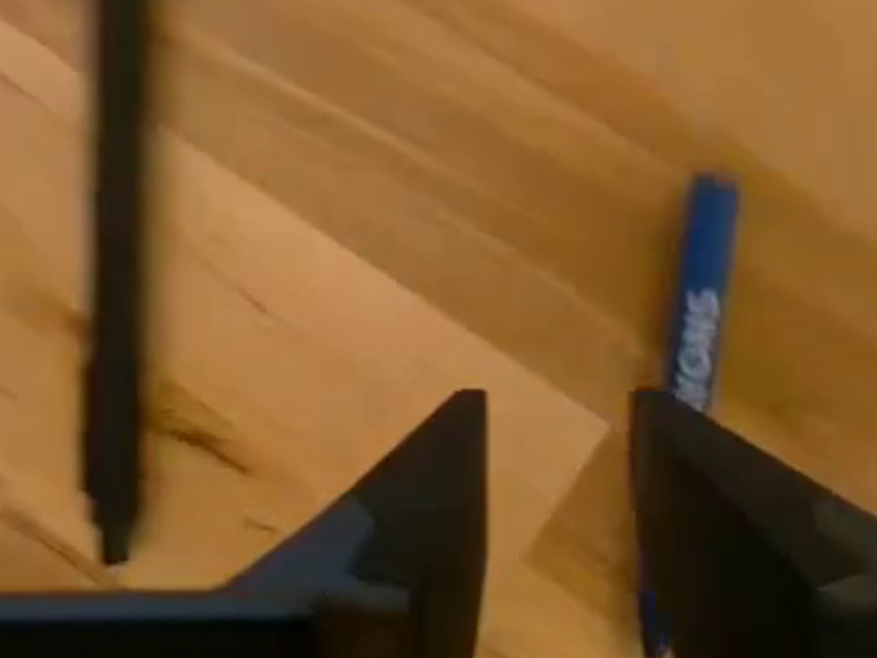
Annotating this image, I draw a line starting at the gripper and ending at the black pen at (113, 372). Does it head left or right?
left

Which side of the blue stick at (716, 198) would you tap to send it toward the middle of the picture, right or left?
right

If the photo were rotated 180 degrees, would the black pen at (113, 372) be to the right or left of the blue stick at (716, 198)?
right

